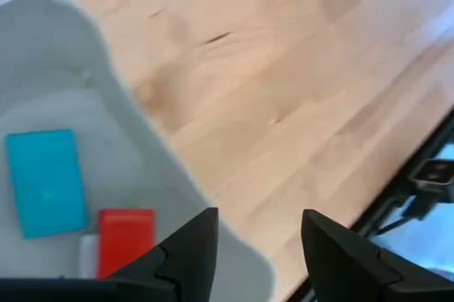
distance from camera to the red block @ (125, 237)?
Answer:
185 millimetres
Give the true size of the teal block @ (46, 180) along its longest axis.
Answer:
62 millimetres
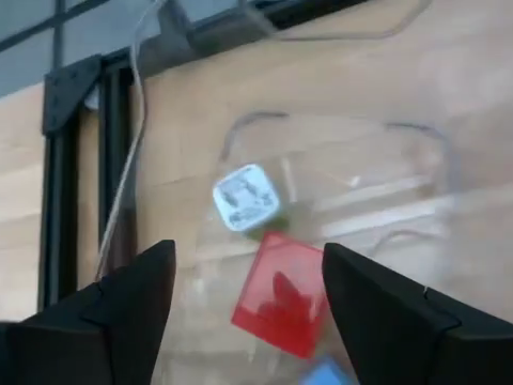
distance from camera to the pale block @ (244, 200)?
Answer:
192 millimetres
